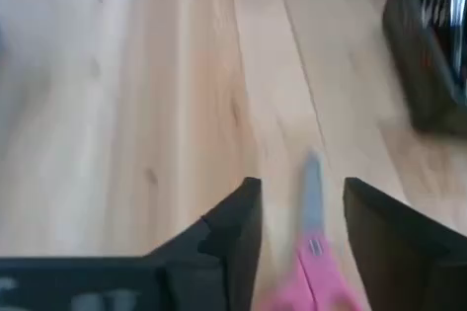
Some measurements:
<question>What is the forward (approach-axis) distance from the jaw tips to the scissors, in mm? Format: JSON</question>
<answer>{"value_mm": 20}</answer>
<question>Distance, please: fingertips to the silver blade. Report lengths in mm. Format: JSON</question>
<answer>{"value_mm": 78}</answer>
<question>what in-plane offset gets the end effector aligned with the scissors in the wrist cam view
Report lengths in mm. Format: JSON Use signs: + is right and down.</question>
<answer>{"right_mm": 7, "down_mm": 65}</answer>
